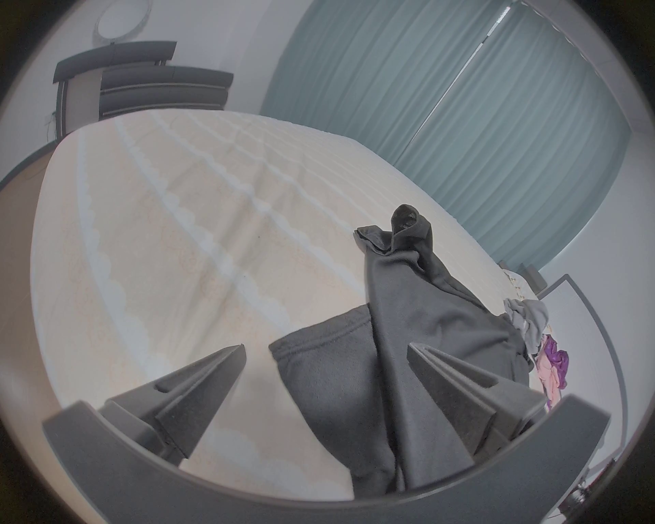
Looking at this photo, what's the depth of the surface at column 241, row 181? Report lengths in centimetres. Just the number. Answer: 18.3
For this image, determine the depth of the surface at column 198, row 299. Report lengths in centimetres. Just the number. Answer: 9.3
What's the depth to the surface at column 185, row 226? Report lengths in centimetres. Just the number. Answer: 11.7
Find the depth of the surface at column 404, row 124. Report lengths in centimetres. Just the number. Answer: 111.6
